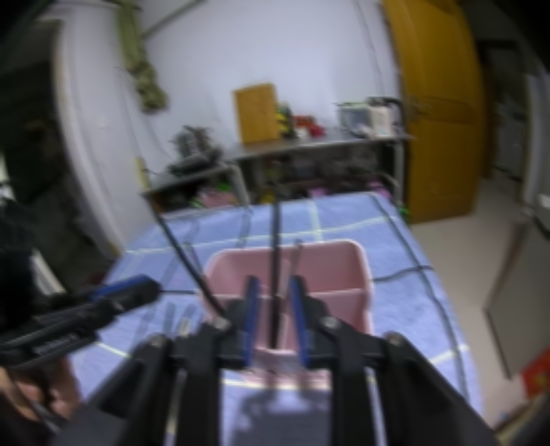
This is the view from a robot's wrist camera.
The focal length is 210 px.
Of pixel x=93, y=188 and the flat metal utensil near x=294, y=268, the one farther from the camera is pixel x=93, y=188.
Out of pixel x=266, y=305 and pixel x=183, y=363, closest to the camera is pixel x=183, y=363.
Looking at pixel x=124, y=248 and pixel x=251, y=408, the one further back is pixel x=124, y=248.
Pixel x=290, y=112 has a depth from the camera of 1350 millimeters.
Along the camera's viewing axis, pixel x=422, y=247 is 1186 millimeters out.
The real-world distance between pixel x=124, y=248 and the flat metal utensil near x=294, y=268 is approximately 1448 millimeters.
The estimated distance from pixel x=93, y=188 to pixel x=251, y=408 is 1416 millimeters.
